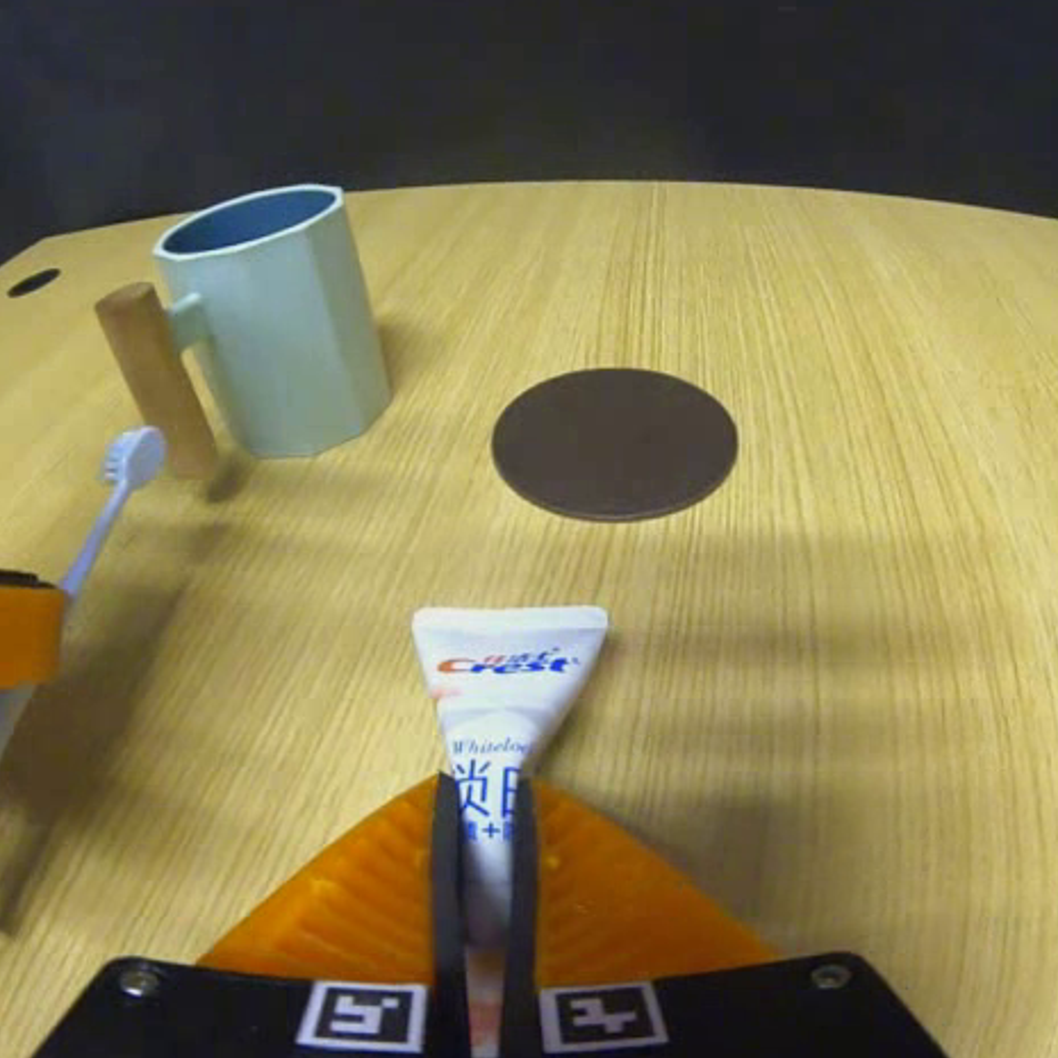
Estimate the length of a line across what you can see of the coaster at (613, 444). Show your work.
True size ~ 9.5 cm
Edge pixels: (492, 445), (738, 445)
Apparent size = 738 - 492 = 246 px
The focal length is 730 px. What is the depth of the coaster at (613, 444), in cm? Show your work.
Distance = focal length * true size / apparent size = 730 * 9.5 / 246 = 28.2 cm
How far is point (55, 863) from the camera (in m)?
0.162
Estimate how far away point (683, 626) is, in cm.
20.7
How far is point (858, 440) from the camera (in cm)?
25.9
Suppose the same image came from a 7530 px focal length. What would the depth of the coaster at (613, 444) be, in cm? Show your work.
Distance = focal length * true size / apparent size = 7530 * 9.5 / 246 = 290.8 cm
